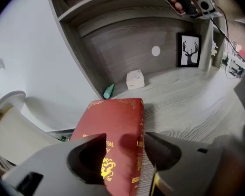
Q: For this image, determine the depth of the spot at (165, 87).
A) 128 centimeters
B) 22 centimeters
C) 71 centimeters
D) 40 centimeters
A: B
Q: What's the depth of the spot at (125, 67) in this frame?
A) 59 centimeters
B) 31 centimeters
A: B
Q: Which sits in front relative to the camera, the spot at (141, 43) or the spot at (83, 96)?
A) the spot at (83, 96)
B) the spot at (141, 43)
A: B
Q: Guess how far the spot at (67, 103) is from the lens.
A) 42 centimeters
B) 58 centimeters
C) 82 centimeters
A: A
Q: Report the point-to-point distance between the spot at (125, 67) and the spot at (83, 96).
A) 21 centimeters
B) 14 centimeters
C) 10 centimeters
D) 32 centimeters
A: D
